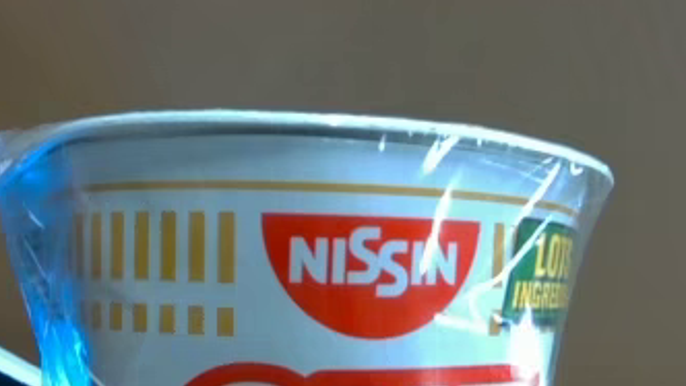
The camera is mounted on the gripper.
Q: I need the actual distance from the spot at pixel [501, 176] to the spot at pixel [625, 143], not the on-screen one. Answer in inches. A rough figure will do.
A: 8 in
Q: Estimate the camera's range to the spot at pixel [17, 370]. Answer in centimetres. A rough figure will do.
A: 19 cm
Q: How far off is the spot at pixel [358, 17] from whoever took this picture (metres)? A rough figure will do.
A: 0.22 m
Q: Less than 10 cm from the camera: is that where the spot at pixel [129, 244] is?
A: yes
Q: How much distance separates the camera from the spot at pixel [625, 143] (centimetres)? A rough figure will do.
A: 26 cm
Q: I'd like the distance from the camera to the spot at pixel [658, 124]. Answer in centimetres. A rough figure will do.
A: 26 cm
